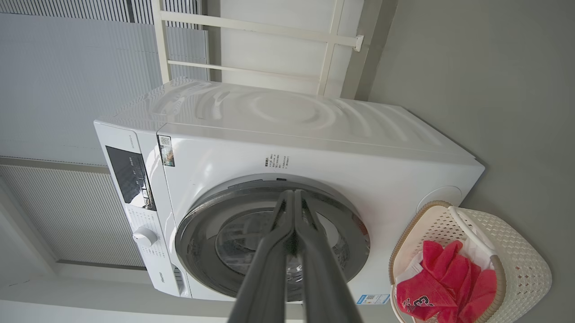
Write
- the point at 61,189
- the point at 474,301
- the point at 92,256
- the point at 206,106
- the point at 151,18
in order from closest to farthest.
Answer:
the point at 474,301
the point at 206,106
the point at 151,18
the point at 61,189
the point at 92,256

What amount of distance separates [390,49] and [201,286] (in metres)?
1.149

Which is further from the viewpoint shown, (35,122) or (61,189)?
(61,189)

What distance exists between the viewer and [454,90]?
22.59 inches

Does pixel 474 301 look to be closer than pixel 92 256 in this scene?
Yes

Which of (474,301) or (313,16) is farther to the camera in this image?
(313,16)

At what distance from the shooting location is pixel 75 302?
165.9 cm

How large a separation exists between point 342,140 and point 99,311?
7.499 ft

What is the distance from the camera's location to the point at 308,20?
106.3 cm

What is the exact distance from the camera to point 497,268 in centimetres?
30.1

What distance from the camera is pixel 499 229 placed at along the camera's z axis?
36.6 centimetres

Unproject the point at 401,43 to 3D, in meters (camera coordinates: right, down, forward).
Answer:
(0.471, -0.472, 0.858)

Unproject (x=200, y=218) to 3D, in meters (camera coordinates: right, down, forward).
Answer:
(-0.176, 0.121, 0.462)

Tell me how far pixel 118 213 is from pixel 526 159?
2129 mm

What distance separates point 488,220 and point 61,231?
256.5 cm

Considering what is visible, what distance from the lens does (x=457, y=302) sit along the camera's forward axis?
0.389 m

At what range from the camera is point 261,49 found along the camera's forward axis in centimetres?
111.0

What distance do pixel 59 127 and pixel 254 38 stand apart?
50.44 inches

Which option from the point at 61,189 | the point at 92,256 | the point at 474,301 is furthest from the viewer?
the point at 92,256

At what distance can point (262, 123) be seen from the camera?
49.8cm

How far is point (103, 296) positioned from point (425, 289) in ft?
7.734

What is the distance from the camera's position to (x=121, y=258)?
6.171ft

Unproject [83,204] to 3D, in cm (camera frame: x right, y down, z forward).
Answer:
(-146.0, 32.0, 156.6)
